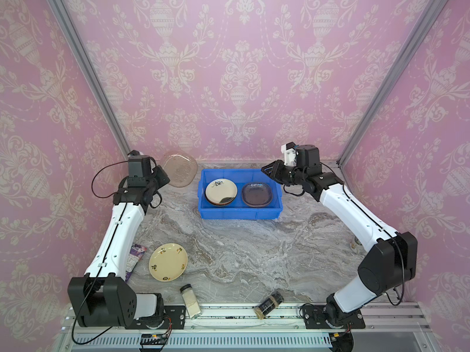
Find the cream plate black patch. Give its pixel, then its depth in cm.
(221, 191), 106.4 cm
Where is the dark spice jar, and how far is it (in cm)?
(276, 299), 76.4 cm
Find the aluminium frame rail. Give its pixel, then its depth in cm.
(212, 316), 76.9 cm
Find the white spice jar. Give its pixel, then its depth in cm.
(193, 307), 74.8 cm
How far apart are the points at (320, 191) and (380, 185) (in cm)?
58.7
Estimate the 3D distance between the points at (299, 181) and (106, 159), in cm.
87.3
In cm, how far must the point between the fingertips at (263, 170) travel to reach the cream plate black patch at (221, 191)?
29.9
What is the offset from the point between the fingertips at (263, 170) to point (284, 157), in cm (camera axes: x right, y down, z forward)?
6.0, -4.1, -7.6
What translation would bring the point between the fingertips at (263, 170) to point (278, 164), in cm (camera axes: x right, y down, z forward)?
3.1, -1.2, -10.7
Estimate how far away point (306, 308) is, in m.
0.766
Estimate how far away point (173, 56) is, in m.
0.844
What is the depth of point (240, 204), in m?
1.068
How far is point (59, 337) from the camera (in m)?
0.730
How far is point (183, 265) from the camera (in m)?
0.863
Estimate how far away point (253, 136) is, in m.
1.135
